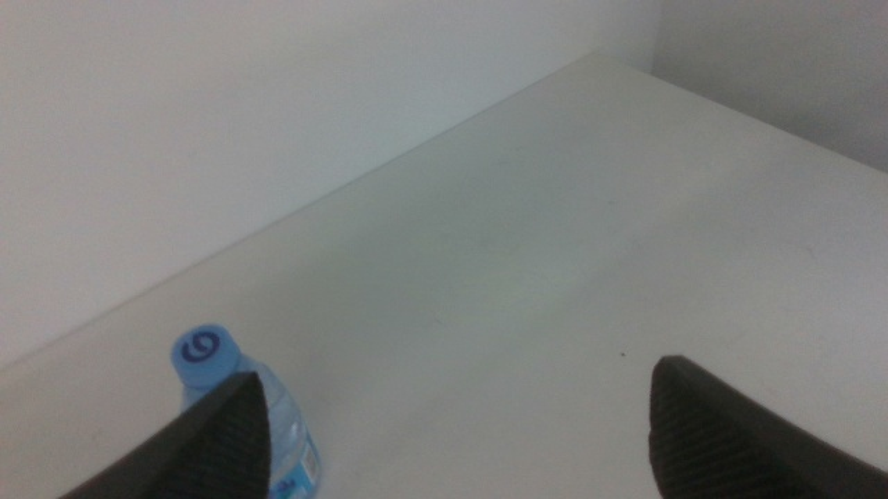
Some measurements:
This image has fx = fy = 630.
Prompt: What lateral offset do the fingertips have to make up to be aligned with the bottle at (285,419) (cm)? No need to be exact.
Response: left 10 centimeters

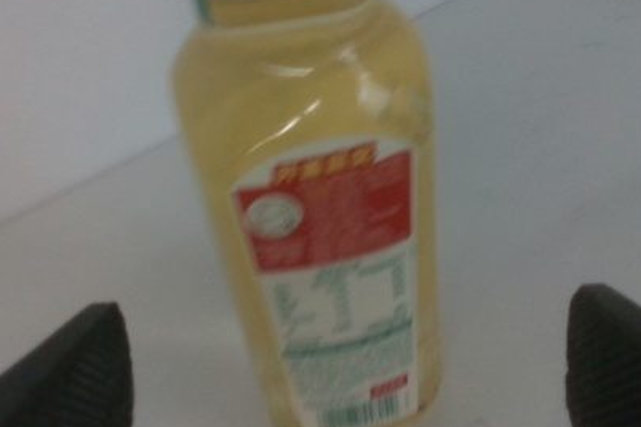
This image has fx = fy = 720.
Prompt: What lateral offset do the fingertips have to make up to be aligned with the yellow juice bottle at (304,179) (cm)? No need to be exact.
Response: left 1 centimeter

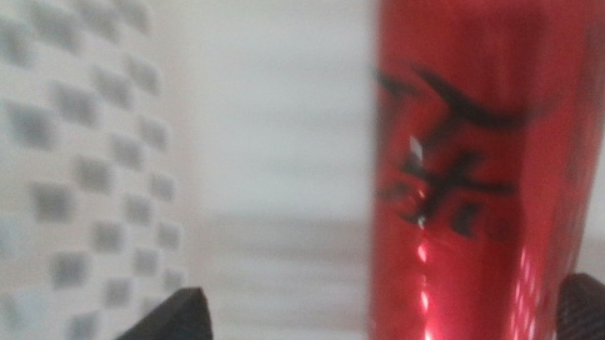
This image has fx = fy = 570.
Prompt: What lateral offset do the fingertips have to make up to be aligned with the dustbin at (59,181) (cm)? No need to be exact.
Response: left 7 centimeters

